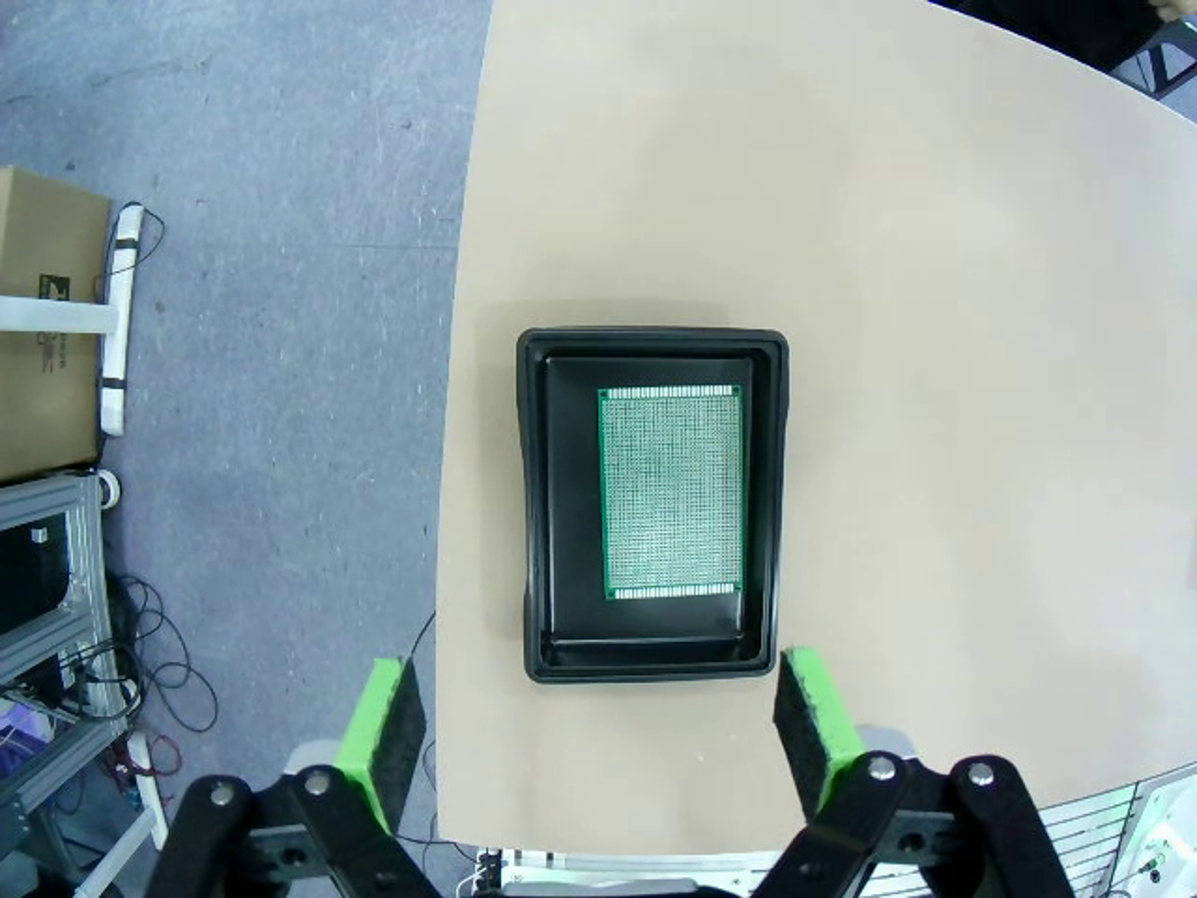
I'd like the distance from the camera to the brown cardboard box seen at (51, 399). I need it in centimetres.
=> Looks like 101.4cm.
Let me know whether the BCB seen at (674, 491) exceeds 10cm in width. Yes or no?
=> No
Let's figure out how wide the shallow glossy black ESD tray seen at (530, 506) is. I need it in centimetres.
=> Something like 13.3cm.
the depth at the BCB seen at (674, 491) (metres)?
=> Roughly 0.371m from the viewpoint.
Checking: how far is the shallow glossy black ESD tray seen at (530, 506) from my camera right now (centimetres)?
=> It's roughly 33.8cm from the lens.
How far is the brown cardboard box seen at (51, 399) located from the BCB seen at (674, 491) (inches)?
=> That's roughly 51.0in.
